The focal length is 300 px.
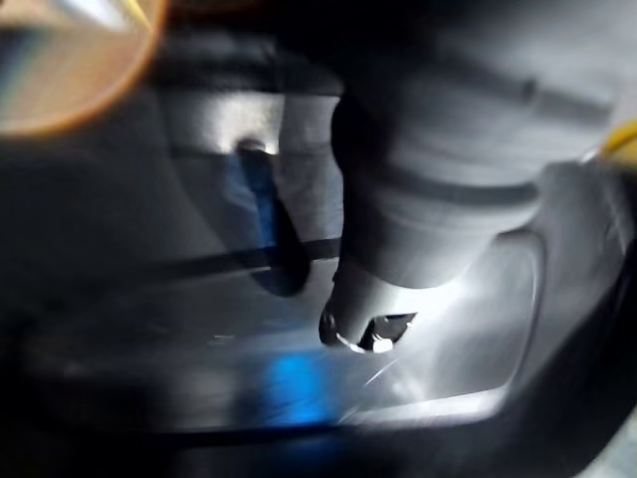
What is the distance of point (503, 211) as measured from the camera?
0.064m

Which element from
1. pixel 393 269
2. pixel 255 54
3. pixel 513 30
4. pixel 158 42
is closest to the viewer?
pixel 513 30

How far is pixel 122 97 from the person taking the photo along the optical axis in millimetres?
126

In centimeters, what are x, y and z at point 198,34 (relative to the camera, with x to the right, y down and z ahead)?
(-5.2, -8.7, 12.3)

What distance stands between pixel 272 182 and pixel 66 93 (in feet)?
0.307

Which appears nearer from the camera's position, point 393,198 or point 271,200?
point 393,198

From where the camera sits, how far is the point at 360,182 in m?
0.069

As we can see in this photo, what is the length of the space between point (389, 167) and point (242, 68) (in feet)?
0.329

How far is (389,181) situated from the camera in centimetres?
6.3

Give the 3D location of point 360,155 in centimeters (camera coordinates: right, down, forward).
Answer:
(0.7, -2.0, 6.6)

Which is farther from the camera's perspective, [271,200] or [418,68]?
[271,200]

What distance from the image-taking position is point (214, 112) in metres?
0.134

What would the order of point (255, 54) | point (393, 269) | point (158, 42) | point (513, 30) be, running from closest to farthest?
point (513, 30) → point (393, 269) → point (158, 42) → point (255, 54)

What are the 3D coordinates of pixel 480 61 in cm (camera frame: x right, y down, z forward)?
(2.5, -3.0, 4.9)

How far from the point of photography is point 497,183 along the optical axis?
6.4 cm

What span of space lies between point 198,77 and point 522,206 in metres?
0.135

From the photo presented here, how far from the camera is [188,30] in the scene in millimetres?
121

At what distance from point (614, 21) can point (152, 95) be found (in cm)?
14.9

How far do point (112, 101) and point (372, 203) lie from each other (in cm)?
12.6

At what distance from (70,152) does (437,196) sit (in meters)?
0.149

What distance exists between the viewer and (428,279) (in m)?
0.080

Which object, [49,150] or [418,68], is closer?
[418,68]

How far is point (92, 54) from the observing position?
9.3 centimetres
